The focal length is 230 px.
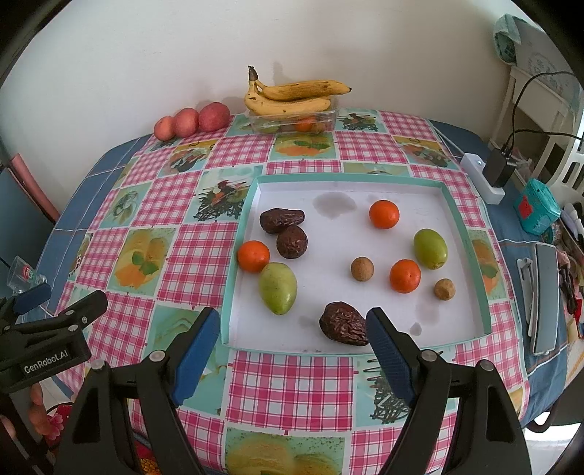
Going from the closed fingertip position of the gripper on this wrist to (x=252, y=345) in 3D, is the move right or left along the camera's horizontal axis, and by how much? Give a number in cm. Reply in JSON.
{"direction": "left", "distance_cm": 4.1}

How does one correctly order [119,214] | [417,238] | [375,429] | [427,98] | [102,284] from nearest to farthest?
1. [375,429]
2. [417,238]
3. [102,284]
4. [119,214]
5. [427,98]

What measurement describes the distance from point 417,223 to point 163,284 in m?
0.352

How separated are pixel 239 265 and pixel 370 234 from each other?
0.532 ft

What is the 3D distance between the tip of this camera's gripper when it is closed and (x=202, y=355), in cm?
6.0

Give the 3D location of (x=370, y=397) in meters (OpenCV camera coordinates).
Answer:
(0.077, 0.141, 0.173)

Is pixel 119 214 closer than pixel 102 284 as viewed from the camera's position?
No

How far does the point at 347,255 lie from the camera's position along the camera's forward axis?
0.839ft

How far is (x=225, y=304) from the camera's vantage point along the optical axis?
0.215 meters

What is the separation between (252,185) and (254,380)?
0.242 meters

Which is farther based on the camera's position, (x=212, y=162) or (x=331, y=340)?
(x=212, y=162)

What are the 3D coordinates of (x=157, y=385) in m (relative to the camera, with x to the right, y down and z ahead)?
(-0.044, 0.044, 0.055)

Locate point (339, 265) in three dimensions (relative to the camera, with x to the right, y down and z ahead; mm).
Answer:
(55, 17, 251)

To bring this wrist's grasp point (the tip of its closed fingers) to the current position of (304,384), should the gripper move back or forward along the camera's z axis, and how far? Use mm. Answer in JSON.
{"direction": "forward", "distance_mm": 59}

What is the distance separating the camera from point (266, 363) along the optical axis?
0.669 ft

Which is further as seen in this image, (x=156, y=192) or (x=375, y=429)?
(x=156, y=192)

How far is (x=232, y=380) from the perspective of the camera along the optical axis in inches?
7.67

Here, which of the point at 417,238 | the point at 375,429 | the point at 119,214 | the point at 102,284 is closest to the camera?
the point at 375,429

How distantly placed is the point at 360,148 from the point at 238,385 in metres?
0.396

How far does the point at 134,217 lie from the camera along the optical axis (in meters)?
0.341

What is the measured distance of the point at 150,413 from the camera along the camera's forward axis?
0.142ft

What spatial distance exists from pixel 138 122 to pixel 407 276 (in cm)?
80.6

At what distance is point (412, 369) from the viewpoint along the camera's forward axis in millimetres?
63

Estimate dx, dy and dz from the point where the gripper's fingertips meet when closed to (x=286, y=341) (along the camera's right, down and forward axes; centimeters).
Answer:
(-0.5, 5.4, 8.4)

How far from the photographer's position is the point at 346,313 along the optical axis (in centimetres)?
19.3

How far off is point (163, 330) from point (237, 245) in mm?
140

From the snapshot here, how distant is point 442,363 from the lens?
62 millimetres
